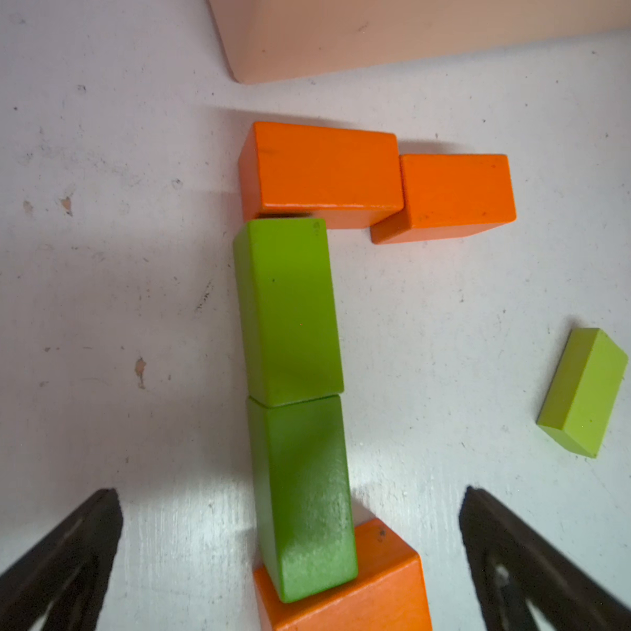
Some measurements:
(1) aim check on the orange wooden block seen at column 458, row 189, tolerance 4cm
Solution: Nope
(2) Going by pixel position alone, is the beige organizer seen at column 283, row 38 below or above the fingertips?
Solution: The beige organizer seen at column 283, row 38 appears above the fingertips in the photo.
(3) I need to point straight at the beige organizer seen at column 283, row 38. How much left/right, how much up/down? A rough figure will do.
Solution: Slide 0cm to the left and 11cm up.
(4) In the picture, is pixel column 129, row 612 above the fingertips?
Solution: Nope.
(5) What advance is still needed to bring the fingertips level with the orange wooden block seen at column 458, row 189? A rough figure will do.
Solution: Looks like 9cm.
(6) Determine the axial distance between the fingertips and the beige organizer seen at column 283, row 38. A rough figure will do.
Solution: Around 9cm forward.
